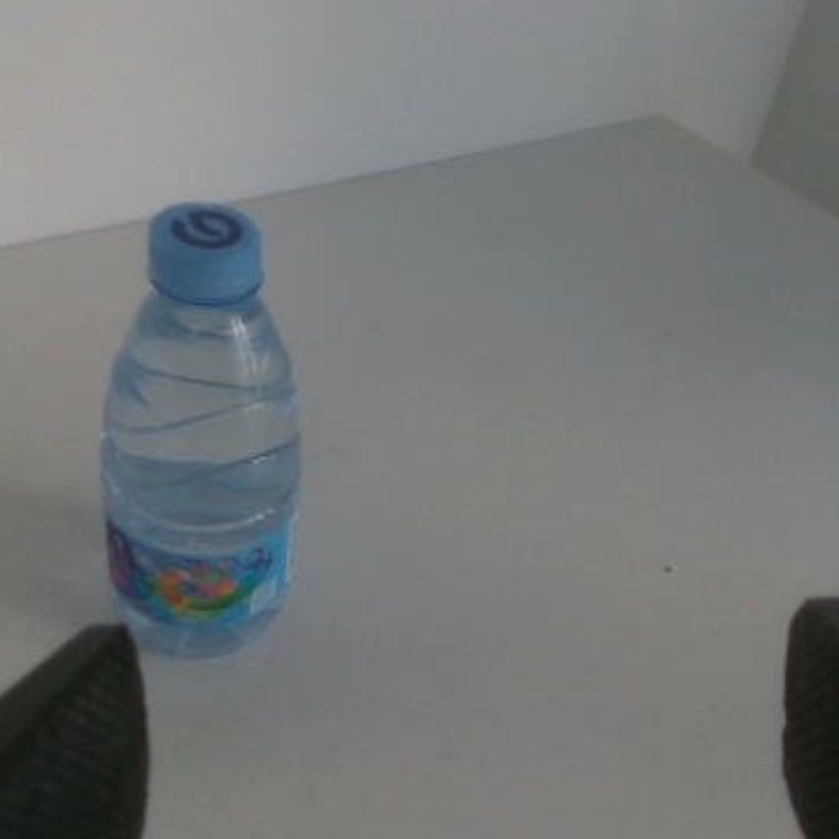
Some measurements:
Question: Suppose the camera sits at the origin with axes x right, y up, z forward. Where, in cm, is the bottle?
Answer: [-7.2, -0.7, 32.0]

